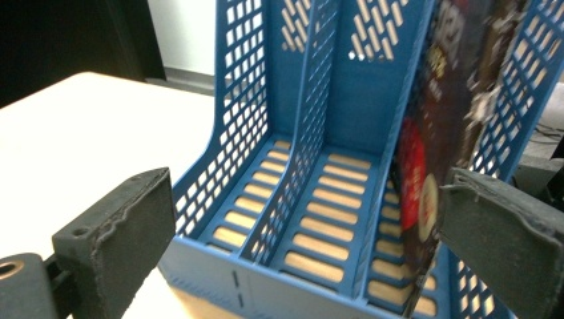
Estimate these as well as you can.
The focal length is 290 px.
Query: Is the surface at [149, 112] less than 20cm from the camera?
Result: No.
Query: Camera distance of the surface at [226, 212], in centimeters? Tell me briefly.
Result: The estimated depth of the surface at [226, 212] from the camera is 32.9cm.
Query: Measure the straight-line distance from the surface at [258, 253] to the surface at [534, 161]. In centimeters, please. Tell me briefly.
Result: The distance separating the surface at [258, 253] and the surface at [534, 161] is roughly 155.6cm.
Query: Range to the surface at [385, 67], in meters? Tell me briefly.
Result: The surface at [385, 67] lies at roughly 0.323m from the camera.
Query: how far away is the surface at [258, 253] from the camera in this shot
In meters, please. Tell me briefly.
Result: The distance between the lens and the surface at [258, 253] is 0.240m.
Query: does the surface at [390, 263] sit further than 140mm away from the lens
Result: Yes.
